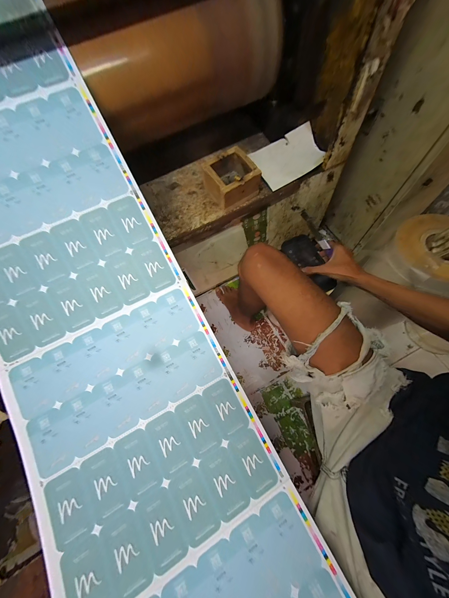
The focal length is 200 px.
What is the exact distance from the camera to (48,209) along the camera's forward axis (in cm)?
36.9

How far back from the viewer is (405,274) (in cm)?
45.3

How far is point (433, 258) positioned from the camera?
0.436 m

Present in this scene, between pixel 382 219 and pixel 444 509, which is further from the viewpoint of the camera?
pixel 382 219

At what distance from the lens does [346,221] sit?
0.961 meters

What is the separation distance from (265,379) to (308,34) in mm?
926

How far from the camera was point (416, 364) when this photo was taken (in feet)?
2.592

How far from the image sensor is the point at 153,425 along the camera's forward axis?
35.4 centimetres

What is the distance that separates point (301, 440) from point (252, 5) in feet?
3.486

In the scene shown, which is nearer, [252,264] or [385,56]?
[252,264]

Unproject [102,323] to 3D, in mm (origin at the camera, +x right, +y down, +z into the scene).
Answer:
(-230, 46, 384)

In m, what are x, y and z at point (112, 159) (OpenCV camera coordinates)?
(-0.210, -0.262, 0.381)

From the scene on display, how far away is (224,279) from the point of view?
0.879 meters

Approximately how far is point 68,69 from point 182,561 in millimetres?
814

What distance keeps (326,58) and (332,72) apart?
0.112ft

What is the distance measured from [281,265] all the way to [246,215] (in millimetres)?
346

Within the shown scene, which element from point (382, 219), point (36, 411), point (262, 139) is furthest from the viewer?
point (382, 219)

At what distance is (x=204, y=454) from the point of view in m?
0.348

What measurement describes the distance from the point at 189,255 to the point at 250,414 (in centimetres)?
48.9

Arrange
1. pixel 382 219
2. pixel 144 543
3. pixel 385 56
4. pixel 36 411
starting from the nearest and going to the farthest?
pixel 144 543 → pixel 36 411 → pixel 385 56 → pixel 382 219

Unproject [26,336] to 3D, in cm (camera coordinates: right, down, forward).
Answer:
(-35.5, 6.8, 36.5)

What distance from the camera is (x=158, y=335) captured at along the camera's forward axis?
1.279 feet

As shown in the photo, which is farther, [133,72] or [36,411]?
[133,72]
